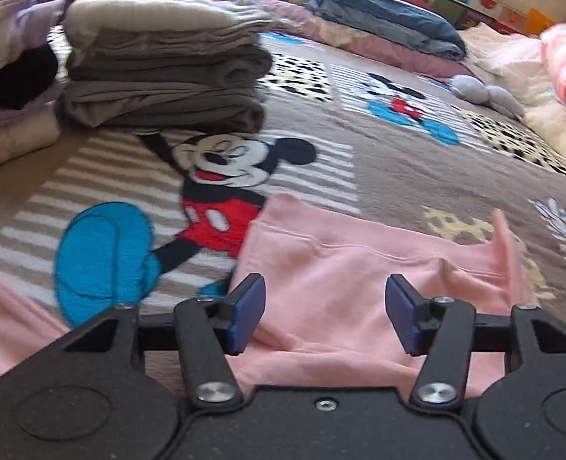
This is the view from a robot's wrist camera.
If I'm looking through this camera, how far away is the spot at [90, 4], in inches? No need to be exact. 11
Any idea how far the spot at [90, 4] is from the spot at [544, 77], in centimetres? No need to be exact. 133
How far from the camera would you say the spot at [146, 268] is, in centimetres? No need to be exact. 25
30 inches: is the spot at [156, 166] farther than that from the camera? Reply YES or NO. NO
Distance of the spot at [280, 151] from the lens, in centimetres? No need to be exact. 42
